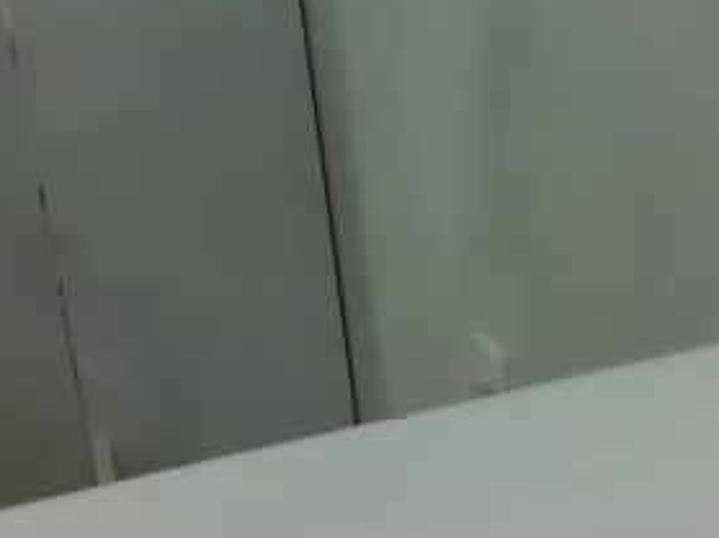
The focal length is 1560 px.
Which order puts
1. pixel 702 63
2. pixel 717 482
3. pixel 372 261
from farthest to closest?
pixel 372 261 → pixel 702 63 → pixel 717 482

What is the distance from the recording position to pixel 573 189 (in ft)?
3.722

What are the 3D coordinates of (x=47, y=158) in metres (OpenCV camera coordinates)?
(-0.335, -0.120, 1.697)

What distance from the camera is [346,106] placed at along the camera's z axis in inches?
63.36

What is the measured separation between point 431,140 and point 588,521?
2.564 ft

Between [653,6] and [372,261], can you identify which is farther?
[372,261]

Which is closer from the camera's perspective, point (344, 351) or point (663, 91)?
point (663, 91)

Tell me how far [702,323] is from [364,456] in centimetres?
36.0

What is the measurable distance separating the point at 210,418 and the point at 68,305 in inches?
8.44

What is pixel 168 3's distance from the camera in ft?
5.421

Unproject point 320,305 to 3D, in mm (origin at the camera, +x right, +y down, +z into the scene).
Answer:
(-44, 41, 1792)

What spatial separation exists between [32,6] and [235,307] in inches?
15.86

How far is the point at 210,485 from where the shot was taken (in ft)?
2.318

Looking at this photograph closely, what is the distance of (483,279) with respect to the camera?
1348 mm

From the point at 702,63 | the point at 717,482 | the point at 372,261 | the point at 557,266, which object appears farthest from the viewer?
the point at 372,261

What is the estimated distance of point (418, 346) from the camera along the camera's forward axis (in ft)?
5.096

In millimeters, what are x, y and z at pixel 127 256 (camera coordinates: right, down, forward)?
(-257, -15, 1747)

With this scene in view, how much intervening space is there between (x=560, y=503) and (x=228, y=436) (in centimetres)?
120.9

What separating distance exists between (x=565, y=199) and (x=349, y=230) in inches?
22.74

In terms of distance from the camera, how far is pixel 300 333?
180.2 cm

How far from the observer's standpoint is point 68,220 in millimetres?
1724

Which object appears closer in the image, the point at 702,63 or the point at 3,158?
the point at 702,63

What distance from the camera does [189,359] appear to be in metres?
1.798
